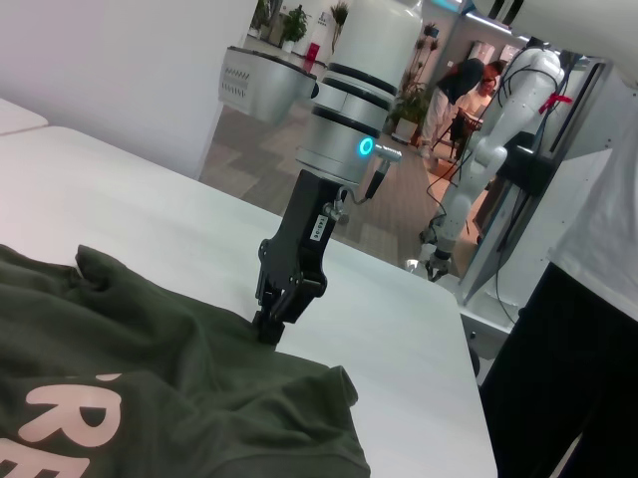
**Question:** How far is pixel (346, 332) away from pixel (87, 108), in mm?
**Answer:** ~521 mm.

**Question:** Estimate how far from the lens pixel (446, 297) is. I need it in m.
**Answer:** ~0.786 m.

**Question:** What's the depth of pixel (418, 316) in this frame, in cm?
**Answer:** ~69.1 cm.

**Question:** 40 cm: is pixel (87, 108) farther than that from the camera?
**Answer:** Yes.

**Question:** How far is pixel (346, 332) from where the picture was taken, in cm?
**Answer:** ~58.5 cm.

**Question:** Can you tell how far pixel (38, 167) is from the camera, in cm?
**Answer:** ~66.8 cm.

